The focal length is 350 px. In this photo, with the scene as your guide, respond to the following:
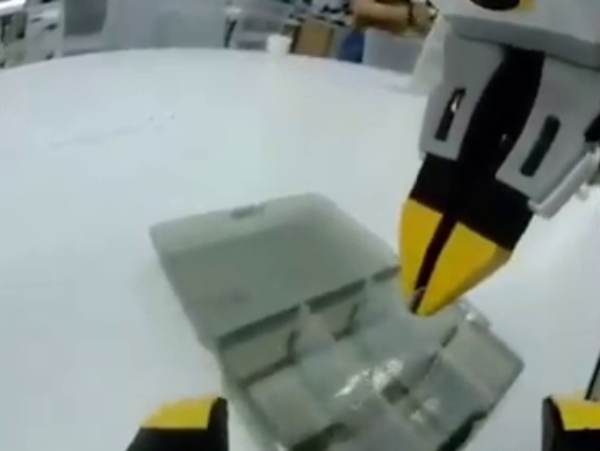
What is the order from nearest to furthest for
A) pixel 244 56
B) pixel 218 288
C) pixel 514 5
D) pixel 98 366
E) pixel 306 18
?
pixel 514 5
pixel 98 366
pixel 218 288
pixel 244 56
pixel 306 18

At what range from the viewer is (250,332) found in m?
0.18

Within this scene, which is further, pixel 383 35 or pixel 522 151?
pixel 383 35

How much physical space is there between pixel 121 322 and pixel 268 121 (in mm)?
410

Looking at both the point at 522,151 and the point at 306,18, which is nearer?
the point at 522,151

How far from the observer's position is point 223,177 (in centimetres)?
38.1

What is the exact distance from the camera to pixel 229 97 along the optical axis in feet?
2.01

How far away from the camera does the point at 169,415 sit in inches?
3.55

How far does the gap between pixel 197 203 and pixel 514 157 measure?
0.29m

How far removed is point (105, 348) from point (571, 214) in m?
0.83

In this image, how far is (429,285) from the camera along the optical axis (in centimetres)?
13.7

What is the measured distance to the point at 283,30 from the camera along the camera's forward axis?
2970 mm

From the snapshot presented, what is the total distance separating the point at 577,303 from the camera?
33.5 centimetres

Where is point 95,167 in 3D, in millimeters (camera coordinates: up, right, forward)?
(70, -241, 349)

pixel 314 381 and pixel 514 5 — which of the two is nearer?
pixel 514 5

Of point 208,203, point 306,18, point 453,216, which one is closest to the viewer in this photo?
point 453,216

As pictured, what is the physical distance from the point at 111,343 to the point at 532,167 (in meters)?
0.25

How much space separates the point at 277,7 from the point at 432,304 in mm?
3259

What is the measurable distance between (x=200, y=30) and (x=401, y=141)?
990 millimetres

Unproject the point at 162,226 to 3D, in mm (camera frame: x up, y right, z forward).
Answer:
(1, -107, 253)

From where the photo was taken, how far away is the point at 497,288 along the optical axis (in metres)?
0.32

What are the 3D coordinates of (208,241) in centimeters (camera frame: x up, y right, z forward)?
(-1.1, -7.4, 27.3)

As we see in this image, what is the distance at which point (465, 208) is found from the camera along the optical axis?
0.423ft
